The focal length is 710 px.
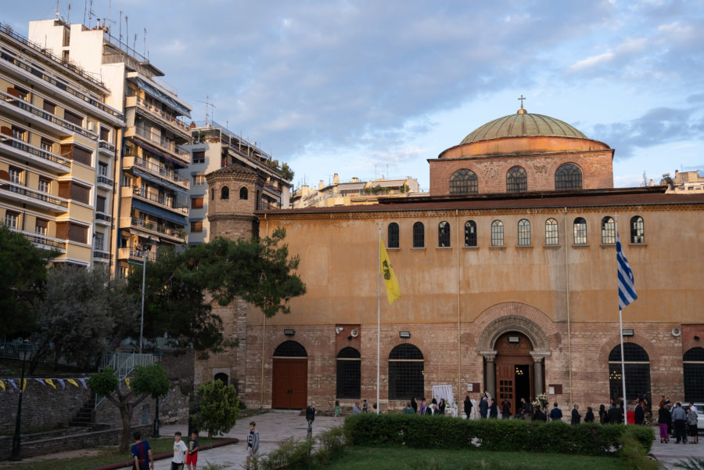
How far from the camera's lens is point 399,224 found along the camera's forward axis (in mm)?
37906

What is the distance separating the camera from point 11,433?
22562mm

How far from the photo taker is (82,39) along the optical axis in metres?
52.5

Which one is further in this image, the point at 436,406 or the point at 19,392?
the point at 436,406

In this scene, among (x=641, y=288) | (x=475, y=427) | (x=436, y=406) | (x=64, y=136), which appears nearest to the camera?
(x=475, y=427)

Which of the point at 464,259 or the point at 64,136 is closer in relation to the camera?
the point at 464,259

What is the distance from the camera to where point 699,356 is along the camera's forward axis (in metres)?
33.8

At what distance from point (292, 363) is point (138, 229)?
19.0m

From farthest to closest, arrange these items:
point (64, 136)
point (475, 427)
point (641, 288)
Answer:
point (64, 136) → point (641, 288) → point (475, 427)

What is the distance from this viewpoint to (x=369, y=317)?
121ft

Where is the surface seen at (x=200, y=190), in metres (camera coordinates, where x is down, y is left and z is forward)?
(-3.87, 13.25, 62.41)

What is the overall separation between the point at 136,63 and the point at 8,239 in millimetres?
31138

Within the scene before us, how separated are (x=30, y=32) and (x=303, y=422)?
37600 mm

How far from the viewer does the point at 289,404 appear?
3722cm

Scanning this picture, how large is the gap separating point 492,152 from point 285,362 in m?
18.4

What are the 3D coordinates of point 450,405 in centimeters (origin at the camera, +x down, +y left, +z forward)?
(795, -463, 3331)

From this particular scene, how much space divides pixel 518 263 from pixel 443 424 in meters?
16.0

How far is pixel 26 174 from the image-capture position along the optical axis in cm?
4131

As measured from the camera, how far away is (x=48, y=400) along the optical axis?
24719 millimetres

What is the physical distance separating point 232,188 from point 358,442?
20.7 m

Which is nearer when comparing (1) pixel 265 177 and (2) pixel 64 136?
(2) pixel 64 136

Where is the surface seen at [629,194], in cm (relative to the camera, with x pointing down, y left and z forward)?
(-220, -1514, 3891)

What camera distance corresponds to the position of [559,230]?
119 feet
